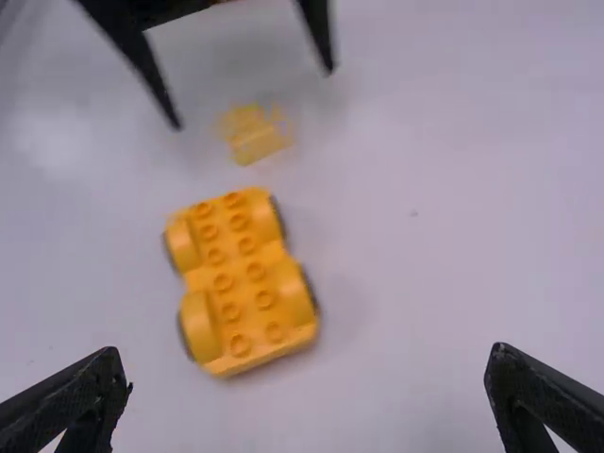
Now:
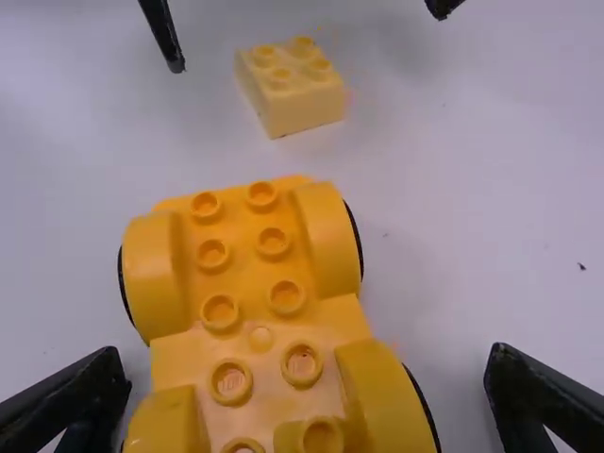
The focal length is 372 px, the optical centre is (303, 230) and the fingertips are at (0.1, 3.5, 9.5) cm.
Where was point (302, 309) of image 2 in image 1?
[253, 249]
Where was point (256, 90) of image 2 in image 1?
[229, 139]
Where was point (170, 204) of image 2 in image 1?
[184, 210]
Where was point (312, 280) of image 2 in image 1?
[257, 236]
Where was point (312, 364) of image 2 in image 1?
[259, 271]
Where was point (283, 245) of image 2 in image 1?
[242, 222]
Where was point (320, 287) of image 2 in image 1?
[261, 238]
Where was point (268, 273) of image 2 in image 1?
[236, 235]
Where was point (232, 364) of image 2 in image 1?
[222, 276]
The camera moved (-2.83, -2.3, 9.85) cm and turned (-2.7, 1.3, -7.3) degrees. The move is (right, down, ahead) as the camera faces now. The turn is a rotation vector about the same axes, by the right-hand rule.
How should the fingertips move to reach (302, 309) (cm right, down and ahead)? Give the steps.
Match in image 1: (253, 249)
Lens distortion: small
With the camera's turn undone = (253, 249) rotated by (2.7, -1.3, 7.3) degrees = (244, 224)
Disparity in y = 224 - 309 = -85 px
Pixels from centre = 224 - 230 = -6 px
Depth = (focal length · move down - pixels from centre · move ahead) / disparity = (372 · (-2.3) - (-6) · 9.85) / (-85) = (-855.6 - (-59.1)) / (-85) = -796.5 / (-85) = 9.4 cm
Right of the camera = (x - centre x) · depth / focal length = (302 - 303) · 9.4 / 372 = 0.0 cm
Down from the camera = (y - centre y) · depth / focal length = (309 - 230) · 9.4 / 372 = 2.0 cm
Offset = (right, down, depth) - fingertips = (0.0, 2.0, 9.4) - (0.1, 3.5, 9.5) = (-0.1, -1.5, -0.1) cm
Between the fingers? maybe
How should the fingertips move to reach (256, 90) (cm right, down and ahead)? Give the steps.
Match in image 1: (229, 139)
Lens distortion: small
With the camera's turn undone = (229, 139) rotated by (2.7, -1.3, 7.3) degrees = (233, 110)
Disparity in x = 233 - 256 = -23 px
Pixels from centre = 233 - 303 = -70 px
Depth = (focal length · move right - pixels from centre · move ahead) / disparity = (372 · (-2.83) - (-70) · 9.85) / (-23) = (-1052.76 - (-689.5)) / (-23) = -363.26 / (-23) = 15.8 cm
Right of the camera = (x - centre x) · depth / focal length = (256 - 303) · 15.8 / 372 = -2.0 cm
Down from the camera = (y - centre y) · depth / focal length = (90 - 230) · 15.8 / 372 = -5.9 cm
Offset = (right, down, depth) - fingertips = (-2.0, -5.9, 15.8) - (0.1, 3.5, 9.5) = (-2.1, -9.4, 6.3) cm
Between the fingers? no
